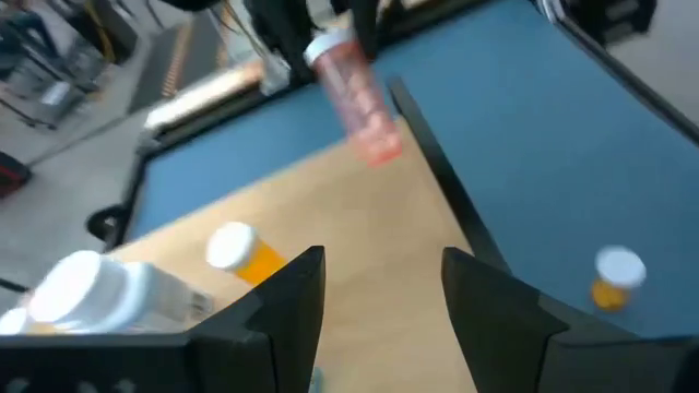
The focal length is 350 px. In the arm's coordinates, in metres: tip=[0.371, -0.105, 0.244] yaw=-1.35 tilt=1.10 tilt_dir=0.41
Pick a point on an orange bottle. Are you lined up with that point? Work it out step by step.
Orange bottle: pixel (246, 253)
Going straight down, the gripper lands at: (436, 348)
Offset right in the picture ≈ -0.079 m
Offset up in the picture ≈ 0.039 m
Picture right, in the arm's axes = (cos(yaw), sin(yaw)) = (cos(-1.35), sin(-1.35)) = (0.219, -0.976)
Picture up, in the arm's axes = (-sin(yaw), cos(yaw)) = (0.976, 0.219)
Move = offset right × picture right + offset up × picture up = -0.079 × (0.219, -0.976) + 0.039 × (0.976, 0.219) = (0.021, 0.086) m
Target = tip + move = (0.371, -0.105) + (0.021, 0.086) = (0.392, -0.019) m
Length of the move = √(0.021² + 0.086²) = 0.089 m
Lined up (within 0.02 m)? 0.089 ≥ 0.02, so no
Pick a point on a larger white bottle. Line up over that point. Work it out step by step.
Larger white bottle: pixel (93, 294)
Going straight down, the gripper lands at: (436, 348)
Offset right in the picture ≈ -0.157 m
Offset up in the picture ≈ 0.023 m
Picture right, in the arm's axes = (cos(yaw), sin(yaw)) = (cos(-1.35), sin(-1.35)) = (0.219, -0.976)
Picture up, in the arm's axes = (-sin(yaw), cos(yaw)) = (0.976, 0.219)
Move = offset right × picture right + offset up × picture up = -0.157 × (0.219, -0.976) + 0.023 × (0.976, 0.219) = (-0.012, 0.158) m
Target = tip + move = (0.371, -0.105) + (-0.012, 0.158) = (0.359, 0.053) m
Length of the move = √((-0.012)² + 0.158²) = 0.158 m
Lined up already (within 0.02 m)? 0.158 ≥ 0.02, so no
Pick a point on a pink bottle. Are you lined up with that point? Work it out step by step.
Pink bottle: pixel (355, 92)
Going straight down, the gripper lands at: (436, 348)
Offset right in the picture ≈ -0.005 m
Offset up in the picture ≈ 0.080 m
Picture right, in the arm's axes = (cos(yaw), sin(yaw)) = (cos(-1.35), sin(-1.35)) = (0.219, -0.976)
Picture up, in the arm's axes = (-sin(yaw), cos(yaw)) = (0.976, 0.219)
Move = offset right × picture right + offset up × picture up = -0.005 × (0.219, -0.976) + 0.080 × (0.976, 0.219) = (0.077, 0.022) m
Target = tip + move = (0.371, -0.105) + (0.077, 0.022) = (0.448, -0.083) m
Length of the move = √(0.077² + 0.022²) = 0.080 m
Lined up (within 0.02 m)? 0.080 ≥ 0.02, so no
